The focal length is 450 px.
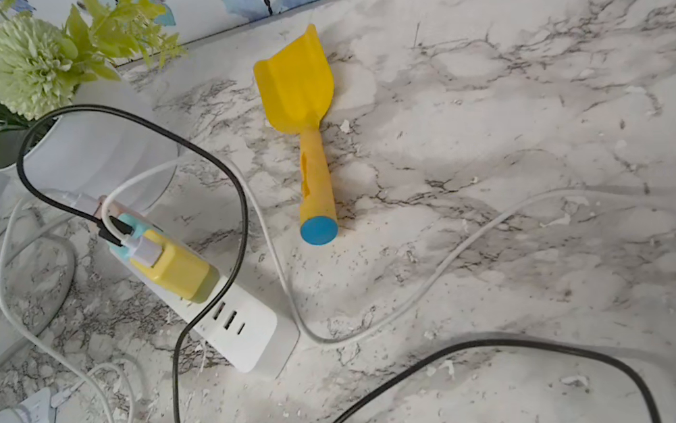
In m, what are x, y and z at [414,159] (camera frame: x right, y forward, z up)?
(0.054, 0.317, 0.033)

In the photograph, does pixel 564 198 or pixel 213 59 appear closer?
pixel 564 198

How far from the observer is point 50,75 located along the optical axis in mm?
323

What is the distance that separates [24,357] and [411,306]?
16.42 inches

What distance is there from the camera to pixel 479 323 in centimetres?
24.5

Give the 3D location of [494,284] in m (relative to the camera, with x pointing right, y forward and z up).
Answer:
(0.087, 0.250, -0.038)

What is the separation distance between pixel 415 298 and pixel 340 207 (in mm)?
94

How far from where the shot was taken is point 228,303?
1.021ft

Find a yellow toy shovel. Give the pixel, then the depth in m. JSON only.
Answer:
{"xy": [298, 110], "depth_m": 0.401}

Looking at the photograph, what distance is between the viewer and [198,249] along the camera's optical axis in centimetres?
39.2

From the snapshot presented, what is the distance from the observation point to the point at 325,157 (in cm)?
36.4

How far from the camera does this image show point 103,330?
1.347 ft

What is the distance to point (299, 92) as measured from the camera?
407 mm

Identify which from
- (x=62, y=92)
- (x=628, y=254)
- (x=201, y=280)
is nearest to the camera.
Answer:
(x=628, y=254)

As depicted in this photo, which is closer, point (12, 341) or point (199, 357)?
point (199, 357)

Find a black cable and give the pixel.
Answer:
(477,342)

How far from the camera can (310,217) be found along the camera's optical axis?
293mm

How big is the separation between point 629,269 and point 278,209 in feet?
0.788

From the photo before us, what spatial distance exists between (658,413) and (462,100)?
0.675ft
